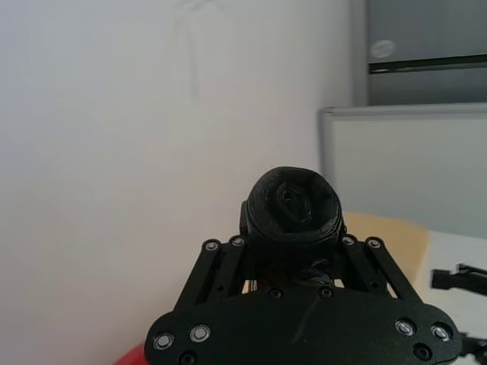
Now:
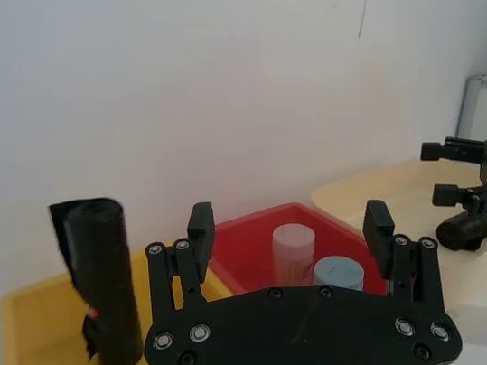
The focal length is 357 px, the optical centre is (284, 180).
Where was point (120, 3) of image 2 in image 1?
out of view
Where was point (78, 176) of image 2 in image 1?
out of view
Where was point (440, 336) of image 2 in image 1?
on the gripper
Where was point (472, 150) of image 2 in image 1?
moved
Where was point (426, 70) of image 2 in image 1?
[279, 113]
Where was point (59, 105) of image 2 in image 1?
out of view
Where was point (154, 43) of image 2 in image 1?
out of view
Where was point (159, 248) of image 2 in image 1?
on the gripper
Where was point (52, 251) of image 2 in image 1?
out of view
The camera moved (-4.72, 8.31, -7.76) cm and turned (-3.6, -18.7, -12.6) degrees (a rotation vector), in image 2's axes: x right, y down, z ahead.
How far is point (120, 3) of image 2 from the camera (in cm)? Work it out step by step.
Match in image 1: out of view, so can't triangulate
Estimated depth ≈ 38.5 cm
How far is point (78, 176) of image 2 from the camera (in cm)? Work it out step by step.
Match in image 1: out of view, so can't triangulate
Estimated depth ≈ 40.1 cm
